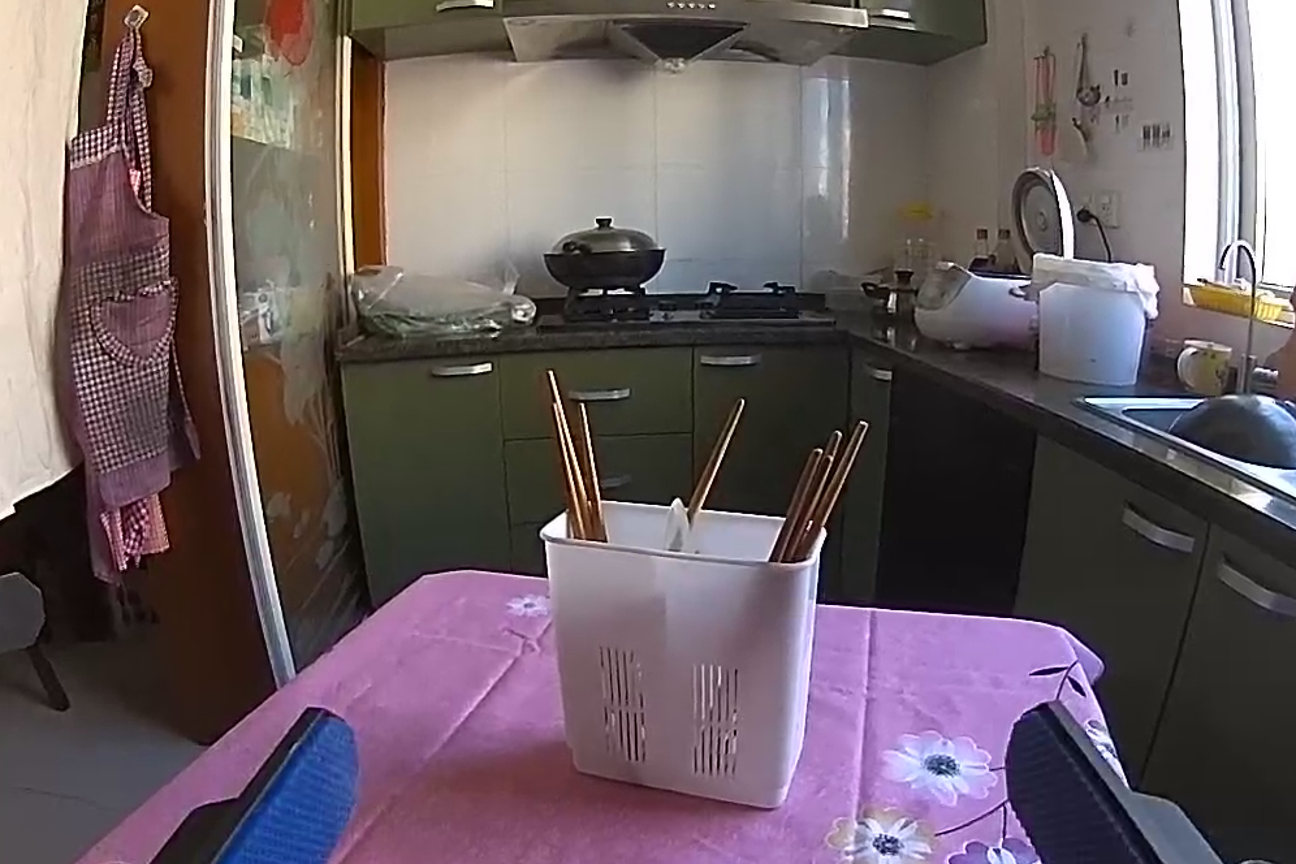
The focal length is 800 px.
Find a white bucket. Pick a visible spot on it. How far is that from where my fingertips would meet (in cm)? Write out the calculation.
Where the fingertips would meet: pixel (678, 720), depth ≈ 12.9 cm
White bucket: pixel (682, 653), depth ≈ 41.0 cm
Forward = object depth − fingertip depth = 41.0 − 12.9 = 28.1 cm
Right of the fingertips ≈ 0.4 cm
Down from the fingertips ≈ 4.3 cm
Distance = √(forward² + right² + down²) = √(28.1² + 0.4² + 4.3²) = 28.4 cm
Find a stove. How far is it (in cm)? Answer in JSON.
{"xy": [777, 301], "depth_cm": 215.8}
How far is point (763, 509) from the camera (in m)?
2.072
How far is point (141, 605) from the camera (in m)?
1.970
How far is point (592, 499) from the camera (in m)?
0.459
